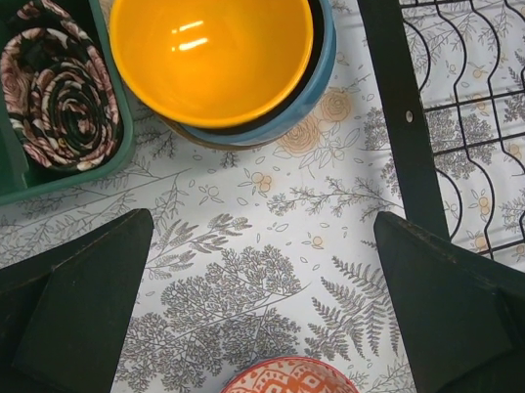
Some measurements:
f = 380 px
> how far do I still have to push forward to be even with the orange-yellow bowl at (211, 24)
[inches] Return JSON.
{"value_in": 5.5}
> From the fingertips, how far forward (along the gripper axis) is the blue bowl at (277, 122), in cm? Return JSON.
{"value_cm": 7.2}
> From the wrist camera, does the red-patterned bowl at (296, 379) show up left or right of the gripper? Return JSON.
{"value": "right"}
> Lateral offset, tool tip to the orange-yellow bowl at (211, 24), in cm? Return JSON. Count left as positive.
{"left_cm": 3.3}
